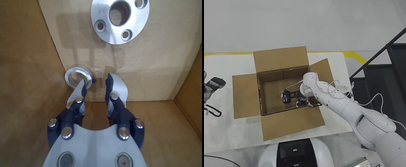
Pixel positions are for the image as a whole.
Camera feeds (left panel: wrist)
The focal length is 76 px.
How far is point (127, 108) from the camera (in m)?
0.156
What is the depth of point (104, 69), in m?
0.128
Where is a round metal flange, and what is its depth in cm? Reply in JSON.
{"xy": [137, 20], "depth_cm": 6.8}
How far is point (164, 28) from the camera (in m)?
0.084
